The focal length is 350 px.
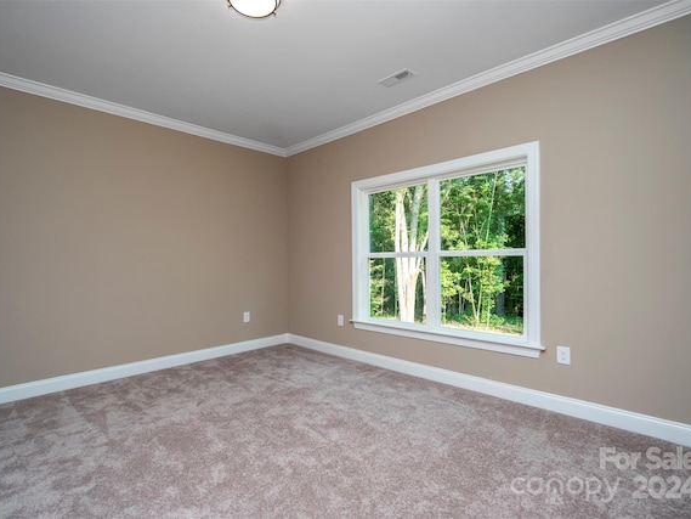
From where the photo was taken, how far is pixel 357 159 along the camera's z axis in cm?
396

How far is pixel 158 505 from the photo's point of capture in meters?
1.58

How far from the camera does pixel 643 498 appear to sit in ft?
5.53

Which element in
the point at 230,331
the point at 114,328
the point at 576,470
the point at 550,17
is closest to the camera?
the point at 576,470

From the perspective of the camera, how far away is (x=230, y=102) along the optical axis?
10.9 ft

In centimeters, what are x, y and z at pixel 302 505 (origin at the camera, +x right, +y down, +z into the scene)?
(-20, 113, 161)

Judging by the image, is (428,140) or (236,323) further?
(236,323)

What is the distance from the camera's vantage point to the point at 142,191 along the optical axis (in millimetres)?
3520

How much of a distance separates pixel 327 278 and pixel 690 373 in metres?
3.17

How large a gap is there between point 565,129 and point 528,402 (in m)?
2.05

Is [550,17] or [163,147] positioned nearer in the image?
[550,17]

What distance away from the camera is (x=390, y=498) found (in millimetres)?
1655

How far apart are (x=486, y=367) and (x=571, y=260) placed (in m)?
1.08

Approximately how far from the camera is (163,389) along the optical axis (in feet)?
9.94

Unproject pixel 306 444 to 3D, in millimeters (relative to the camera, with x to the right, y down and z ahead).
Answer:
(-241, 1128, 2137)

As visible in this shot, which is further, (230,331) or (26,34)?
(230,331)

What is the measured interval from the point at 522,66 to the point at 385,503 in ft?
10.0

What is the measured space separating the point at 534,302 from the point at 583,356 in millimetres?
470

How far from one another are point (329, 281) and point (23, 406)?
2.95 metres

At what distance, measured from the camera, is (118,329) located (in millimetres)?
3352

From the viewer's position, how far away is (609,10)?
2.20 m

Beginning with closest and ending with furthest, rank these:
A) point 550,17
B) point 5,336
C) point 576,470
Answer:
point 576,470 → point 550,17 → point 5,336

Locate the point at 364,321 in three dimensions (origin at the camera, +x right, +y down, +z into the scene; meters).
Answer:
(0.21, 0.69, 3.89)
